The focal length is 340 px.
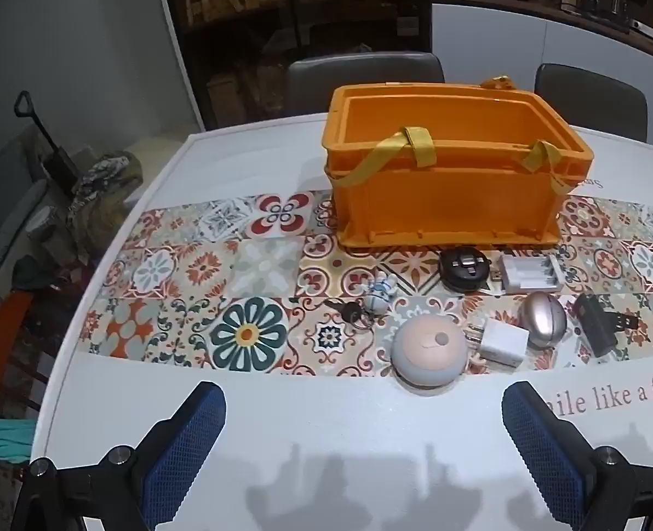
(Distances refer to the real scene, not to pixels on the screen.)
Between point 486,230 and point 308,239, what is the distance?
8.89 inches

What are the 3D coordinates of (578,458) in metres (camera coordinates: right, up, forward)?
(0.060, -0.046, 0.054)

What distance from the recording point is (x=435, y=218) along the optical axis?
374mm

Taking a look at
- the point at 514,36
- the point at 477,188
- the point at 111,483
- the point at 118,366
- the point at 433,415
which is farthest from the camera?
the point at 514,36

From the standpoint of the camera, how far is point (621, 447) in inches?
7.69

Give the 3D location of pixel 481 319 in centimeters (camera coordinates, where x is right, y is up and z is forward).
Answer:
(16.2, -5.5, 32.3)

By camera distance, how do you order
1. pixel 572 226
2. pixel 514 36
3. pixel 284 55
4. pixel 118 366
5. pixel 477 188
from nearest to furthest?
pixel 477 188 < pixel 118 366 < pixel 572 226 < pixel 514 36 < pixel 284 55

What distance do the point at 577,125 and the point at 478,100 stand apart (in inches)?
17.69

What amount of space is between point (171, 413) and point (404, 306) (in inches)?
10.90

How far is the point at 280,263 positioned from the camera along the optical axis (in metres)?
0.419

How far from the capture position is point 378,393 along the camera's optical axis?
0.293m

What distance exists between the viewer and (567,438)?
0.063 meters

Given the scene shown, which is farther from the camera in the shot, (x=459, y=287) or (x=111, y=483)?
(x=459, y=287)

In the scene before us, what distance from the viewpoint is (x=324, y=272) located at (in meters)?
0.397

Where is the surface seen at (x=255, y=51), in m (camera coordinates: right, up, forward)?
(-0.339, 0.948, 1.255)

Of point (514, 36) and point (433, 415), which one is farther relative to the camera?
point (514, 36)

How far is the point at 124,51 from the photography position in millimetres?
1165

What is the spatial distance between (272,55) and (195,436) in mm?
1424

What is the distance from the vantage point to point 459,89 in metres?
0.396

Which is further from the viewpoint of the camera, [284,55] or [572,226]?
[284,55]

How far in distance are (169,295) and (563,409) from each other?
1.573 feet

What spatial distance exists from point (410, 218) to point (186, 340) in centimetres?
29.6

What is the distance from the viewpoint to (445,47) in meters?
0.842
